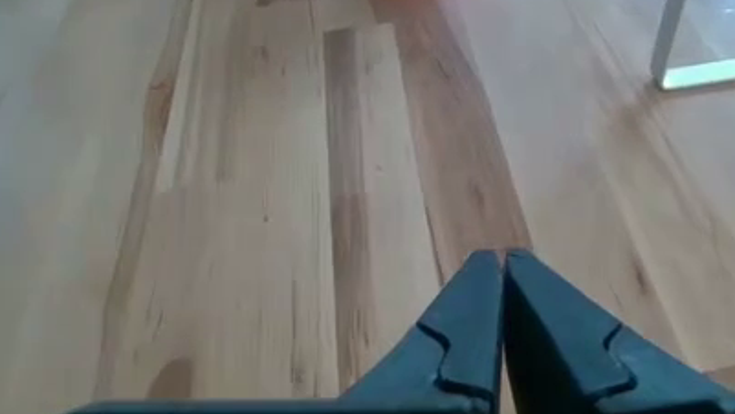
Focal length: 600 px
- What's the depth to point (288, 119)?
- 338 mm
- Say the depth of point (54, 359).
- 269 mm
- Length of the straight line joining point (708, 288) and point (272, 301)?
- 182 mm
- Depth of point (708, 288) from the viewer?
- 235 mm
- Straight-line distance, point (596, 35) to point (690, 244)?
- 152 mm
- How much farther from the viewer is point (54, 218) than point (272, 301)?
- 50 mm
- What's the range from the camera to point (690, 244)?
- 249 mm
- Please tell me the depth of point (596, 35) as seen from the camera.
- 344 mm
